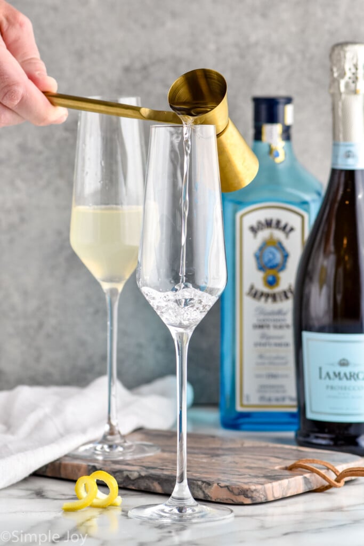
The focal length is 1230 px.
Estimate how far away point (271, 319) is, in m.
1.012
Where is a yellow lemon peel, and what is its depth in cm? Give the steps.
Location: (94, 493)
Endpoints: (63, 505), (117, 484)
Size in the image = √((117 − 63)² + (505 − 484)²) = 58 px
Physical size ≈ 3.6 cm
Depth = focal length × physical size ÷ size in the image = 1230 × 3.6 ÷ 58 = 76.3 cm
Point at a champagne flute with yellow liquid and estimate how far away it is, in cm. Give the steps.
Location: (108, 239)
Endpoints: (113, 457), (119, 99)
Size in the image = √((119 − 113)² + (457 − 99)²) = 358 px
Physical size ≈ 26.1 cm
Depth = focal length × physical size ÷ size in the image = 1230 × 26.1 ÷ 358 = 89.7 cm
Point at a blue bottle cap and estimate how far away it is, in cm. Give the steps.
Location: (273, 114)
Endpoints: (253, 111), (292, 116)
Size in the image = √((292 − 253)² + (116 − 111)²) = 39 px
Physical size ≈ 3.2 cm
Depth = focal length × physical size ÷ size in the image = 1230 × 3.2 ÷ 39 = 100.9 cm
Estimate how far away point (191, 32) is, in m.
1.112
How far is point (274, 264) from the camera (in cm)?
100.8
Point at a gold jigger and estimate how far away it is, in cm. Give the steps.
Location: (186, 104)
Endpoints: (46, 93), (257, 160)
Size in the image = √((257 − 46)² + (160 − 93)²) = 221 px
Physical size ≈ 14.2 cm
Depth = focal length × physical size ÷ size in the image = 1230 × 14.2 ÷ 221 = 79.0 cm
